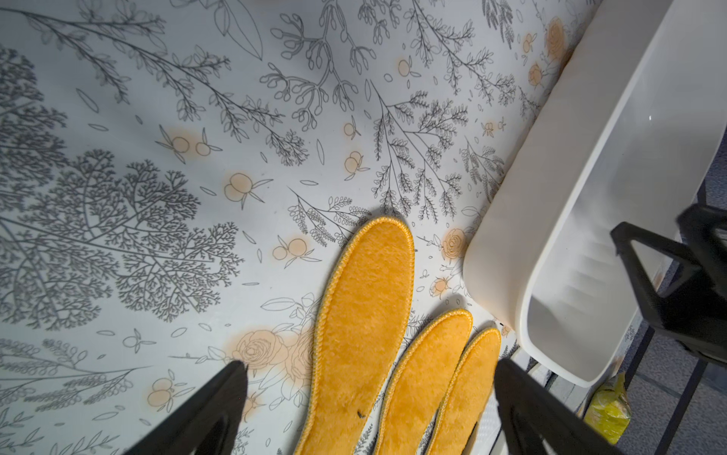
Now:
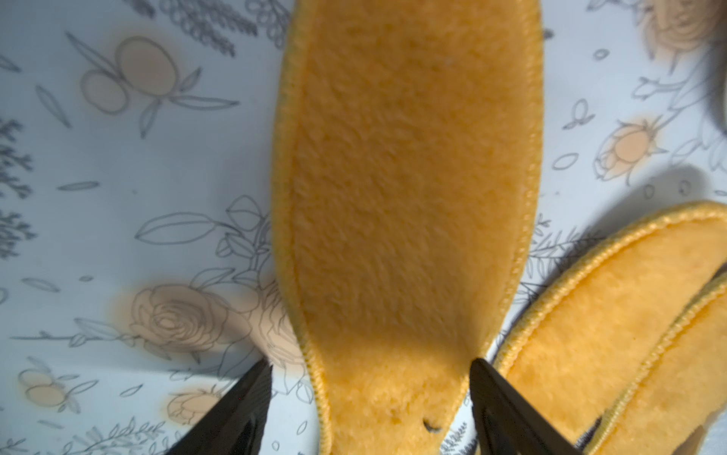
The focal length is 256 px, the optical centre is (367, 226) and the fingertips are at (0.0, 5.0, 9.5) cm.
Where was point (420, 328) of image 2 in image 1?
[365, 357]
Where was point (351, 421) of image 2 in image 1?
[327, 409]
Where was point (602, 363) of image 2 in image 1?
[434, 380]
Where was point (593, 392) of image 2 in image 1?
[431, 398]
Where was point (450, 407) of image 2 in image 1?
[371, 401]
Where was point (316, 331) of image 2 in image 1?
[325, 355]
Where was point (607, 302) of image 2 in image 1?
[434, 347]
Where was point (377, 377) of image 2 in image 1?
[343, 382]
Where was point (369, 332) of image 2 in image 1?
[345, 357]
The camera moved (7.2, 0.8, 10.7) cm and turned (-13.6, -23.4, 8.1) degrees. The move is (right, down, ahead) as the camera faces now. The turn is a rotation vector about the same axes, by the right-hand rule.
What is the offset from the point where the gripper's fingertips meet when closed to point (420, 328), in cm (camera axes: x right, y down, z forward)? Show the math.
Same point in image 1: (365, 357)
Lens distortion: small
Without the rotation = (365, 357) rotated by (13.6, 23.4, -8.1) degrees = (486, 287)
Disparity in x = 486 - 420 = 66 px
Pixels from centre = 486 - 367 = 119 px
Depth = (focal length * move right - pixels from centre * move ahead) / disparity = (256 * 7.2 - 119 * 10.7) / 66 = (1843.2 - 1273.3) / 66 = 569.9 / 66 = 8.6 cm
Right of the camera ~ 1.8 cm
Down from the camera ~ 3.2 cm
From the fingertips = (right, down, depth) - fingertips = (1.8, 3.2, 8.6) - (0.0, 5.0, 9.5) = (1.8, -1.8, -0.9) cm
Between the fingers? no
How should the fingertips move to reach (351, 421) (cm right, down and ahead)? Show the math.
Same point in image 1: (327, 409)
Lens distortion: small
Without the rotation = (327, 409) rotated by (13.6, 23.4, -8.1) degrees = (452, 330)
Disparity in x = 452 - 351 = 101 px
Pixels from centre = 452 - 367 = 85 px
Depth = (focal length * move right - pixels from centre * move ahead) / disparity = (256 * 7.2 - 85 * 10.7) / 101 = (1843.2 - 909.5) / 101 = 933.7 / 101 = 9.2 cm
Right of the camera ~ -0.6 cm
Down from the camera ~ 6.6 cm
From the fingertips = (right, down, depth) - fingertips = (-0.6, 6.6, 9.2) - (0.0, 5.0, 9.5) = (-0.6, 1.6, -0.3) cm
Between the fingers? maybe
